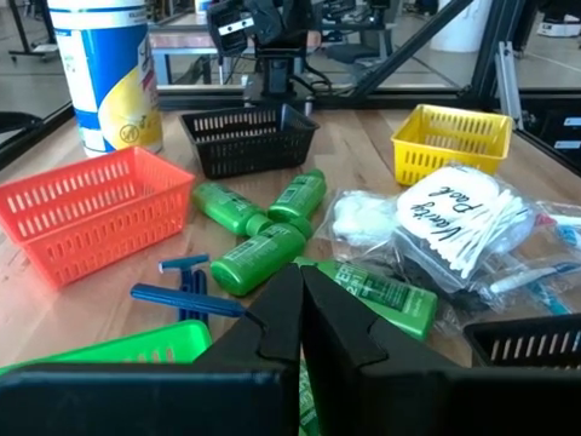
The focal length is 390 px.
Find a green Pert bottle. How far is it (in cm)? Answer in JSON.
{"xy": [220, 204], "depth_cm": 38.7}
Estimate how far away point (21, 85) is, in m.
4.148
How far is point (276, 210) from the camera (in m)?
0.375
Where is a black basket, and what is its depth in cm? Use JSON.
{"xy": [248, 139], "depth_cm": 45.6}
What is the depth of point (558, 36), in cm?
426.6
